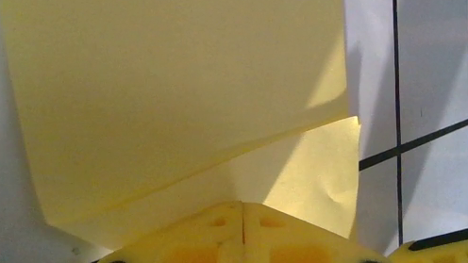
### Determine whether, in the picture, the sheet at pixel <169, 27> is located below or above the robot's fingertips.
Above.

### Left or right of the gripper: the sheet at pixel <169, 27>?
Left.

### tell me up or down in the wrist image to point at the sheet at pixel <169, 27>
Up.

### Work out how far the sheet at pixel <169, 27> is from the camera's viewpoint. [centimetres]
8.5 centimeters.

